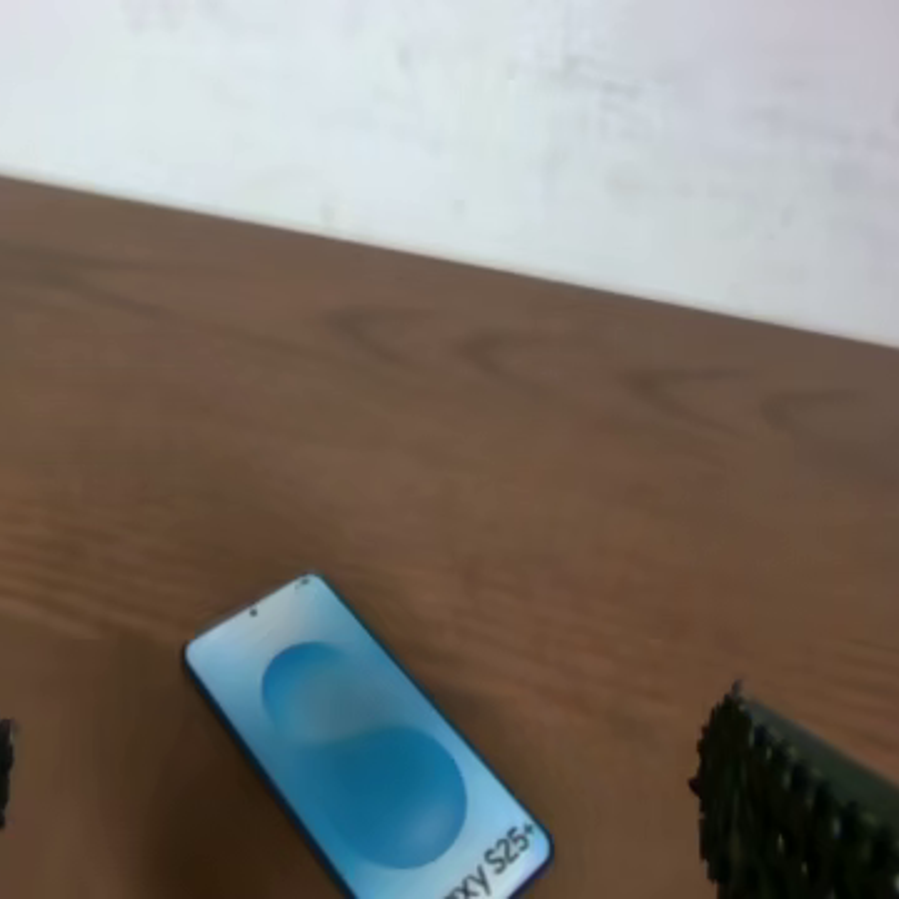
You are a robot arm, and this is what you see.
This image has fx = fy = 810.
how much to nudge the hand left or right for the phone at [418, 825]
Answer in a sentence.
For the fingers to line up with the phone at [418, 825], the hand should shift 0.9 in to the right.

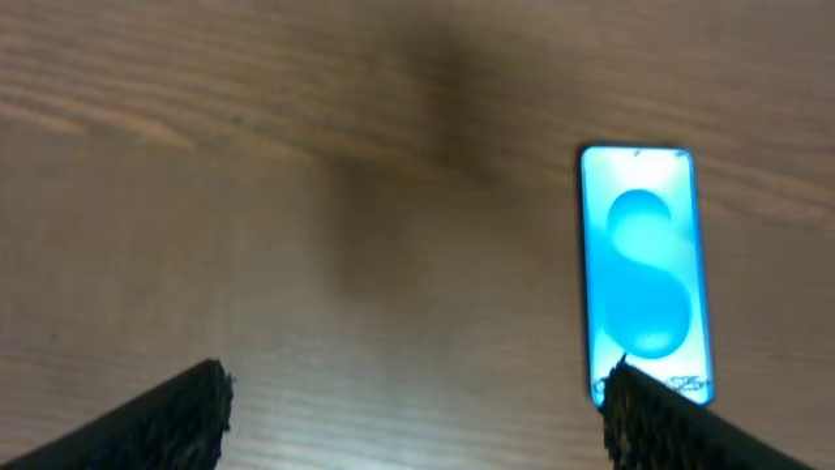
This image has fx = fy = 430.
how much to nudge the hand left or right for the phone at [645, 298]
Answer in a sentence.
For the fingers to line up with the phone at [645, 298], the hand should shift 5.3 in to the right.

